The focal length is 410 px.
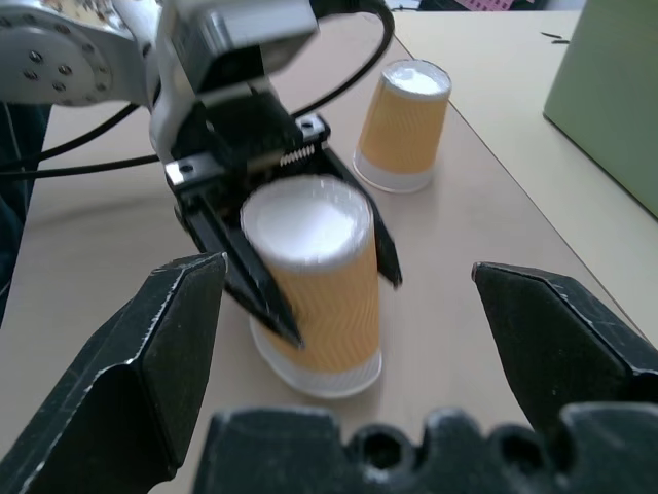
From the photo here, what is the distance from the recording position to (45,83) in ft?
0.74

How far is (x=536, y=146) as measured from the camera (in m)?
0.41

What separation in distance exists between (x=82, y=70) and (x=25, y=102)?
0.132ft

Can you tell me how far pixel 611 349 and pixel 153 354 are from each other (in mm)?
68

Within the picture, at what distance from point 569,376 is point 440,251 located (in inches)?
9.20

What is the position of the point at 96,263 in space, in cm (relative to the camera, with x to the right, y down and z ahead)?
(-14.5, 1.2, 25.8)

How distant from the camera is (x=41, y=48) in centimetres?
21.1

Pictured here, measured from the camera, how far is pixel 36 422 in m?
0.05

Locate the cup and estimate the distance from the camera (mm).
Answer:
(314, 283), 165 mm

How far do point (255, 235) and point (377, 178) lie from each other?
19.0 centimetres

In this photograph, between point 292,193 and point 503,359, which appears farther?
point 292,193

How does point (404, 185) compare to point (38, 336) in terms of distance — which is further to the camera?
point (404, 185)

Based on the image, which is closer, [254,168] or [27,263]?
[254,168]

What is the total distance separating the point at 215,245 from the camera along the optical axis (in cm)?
17.6

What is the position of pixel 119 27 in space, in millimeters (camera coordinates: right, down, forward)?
(-110, -117, 217)

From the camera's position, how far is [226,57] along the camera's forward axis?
0.428 ft

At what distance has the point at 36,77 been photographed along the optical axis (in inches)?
8.72

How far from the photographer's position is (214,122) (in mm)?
177
